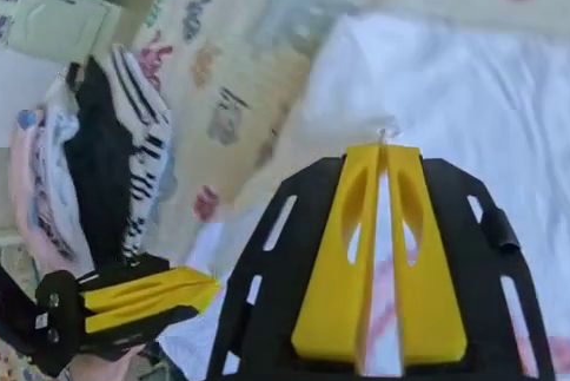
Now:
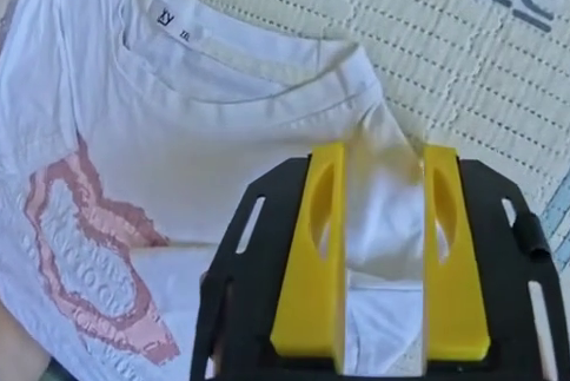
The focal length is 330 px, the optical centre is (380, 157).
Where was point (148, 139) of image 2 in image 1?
out of view
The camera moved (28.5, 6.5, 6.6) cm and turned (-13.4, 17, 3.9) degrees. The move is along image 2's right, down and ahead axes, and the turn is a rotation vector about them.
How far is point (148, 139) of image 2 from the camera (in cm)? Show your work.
Match in image 1: out of view, so can't triangulate
Depth by eye ≈ 22.5 cm
